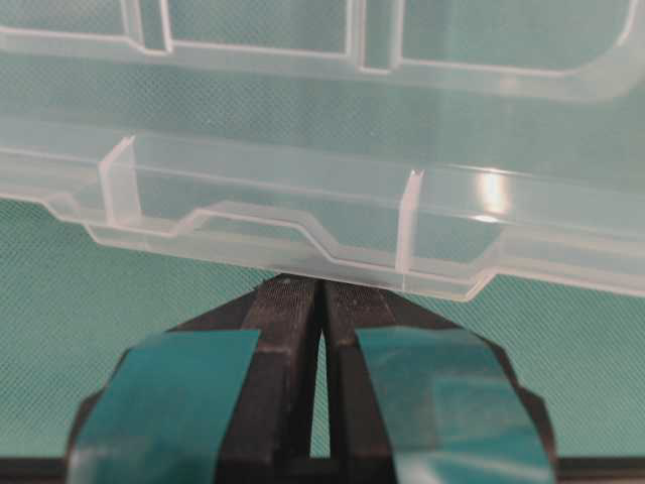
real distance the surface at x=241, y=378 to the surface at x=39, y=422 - 16.1 centimetres.
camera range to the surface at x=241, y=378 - 7.9 centimetres.
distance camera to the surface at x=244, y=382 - 7.8 centimetres.
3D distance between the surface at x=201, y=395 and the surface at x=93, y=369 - 14.0 centimetres.
